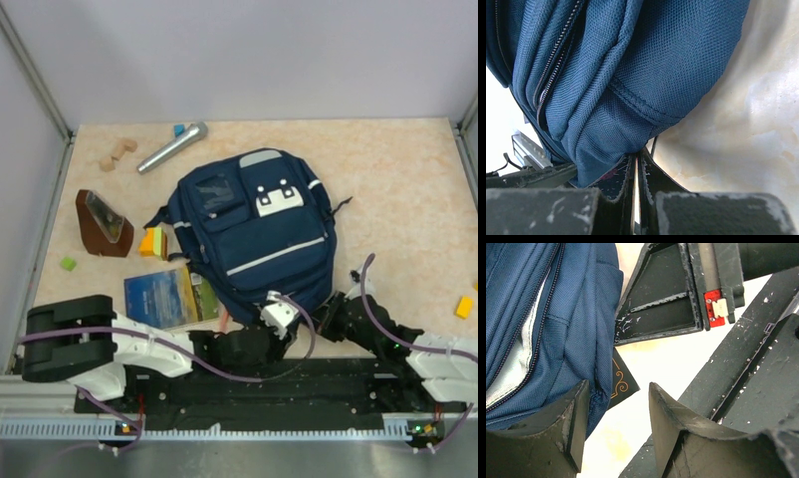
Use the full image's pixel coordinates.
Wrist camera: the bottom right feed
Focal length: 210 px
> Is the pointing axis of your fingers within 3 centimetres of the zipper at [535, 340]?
No.
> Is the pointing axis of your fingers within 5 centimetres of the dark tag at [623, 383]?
Yes.
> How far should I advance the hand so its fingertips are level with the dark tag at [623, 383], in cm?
2.0 centimetres.
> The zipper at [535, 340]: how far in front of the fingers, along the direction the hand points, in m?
0.022 metres.
